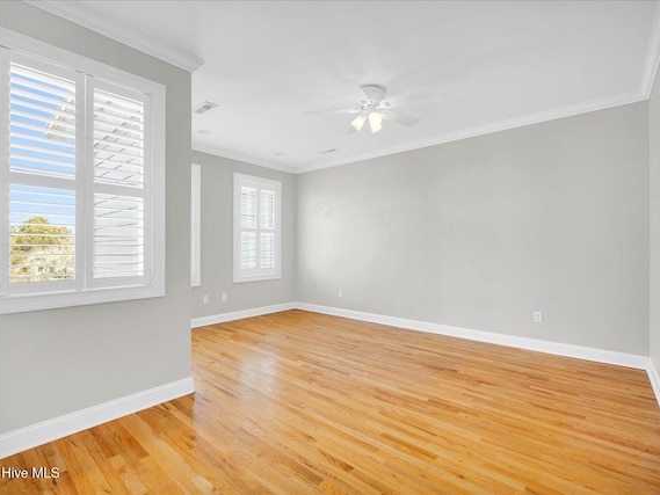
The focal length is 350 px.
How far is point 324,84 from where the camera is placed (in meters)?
3.22

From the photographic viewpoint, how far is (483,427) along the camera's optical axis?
237 cm

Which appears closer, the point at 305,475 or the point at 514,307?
the point at 305,475

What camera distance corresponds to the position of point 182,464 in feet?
6.35

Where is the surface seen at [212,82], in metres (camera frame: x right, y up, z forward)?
(-1.08, 1.52, 3.23)

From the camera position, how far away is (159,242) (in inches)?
105

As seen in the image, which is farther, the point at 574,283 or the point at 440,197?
the point at 440,197

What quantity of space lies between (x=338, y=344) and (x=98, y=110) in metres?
3.33

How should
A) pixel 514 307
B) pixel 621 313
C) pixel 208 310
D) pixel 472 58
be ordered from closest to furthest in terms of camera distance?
1. pixel 472 58
2. pixel 621 313
3. pixel 514 307
4. pixel 208 310

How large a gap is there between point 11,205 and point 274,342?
3008mm

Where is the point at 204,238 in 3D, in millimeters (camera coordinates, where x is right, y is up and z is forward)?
(-1894, 140, 5294)

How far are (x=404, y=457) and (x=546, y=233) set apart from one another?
10.4 feet

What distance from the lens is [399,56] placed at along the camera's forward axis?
2761mm

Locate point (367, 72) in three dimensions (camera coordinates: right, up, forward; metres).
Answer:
(0.31, 1.49, 3.00)

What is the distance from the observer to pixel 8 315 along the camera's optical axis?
6.60 ft

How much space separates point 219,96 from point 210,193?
82.3 inches

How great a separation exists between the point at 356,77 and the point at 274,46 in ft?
2.57

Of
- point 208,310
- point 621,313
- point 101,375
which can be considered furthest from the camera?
point 208,310

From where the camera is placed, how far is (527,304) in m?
4.14

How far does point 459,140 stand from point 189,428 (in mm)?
4408

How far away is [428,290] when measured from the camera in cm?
497

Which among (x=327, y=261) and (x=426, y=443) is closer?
(x=426, y=443)

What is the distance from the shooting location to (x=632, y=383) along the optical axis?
3.12 meters
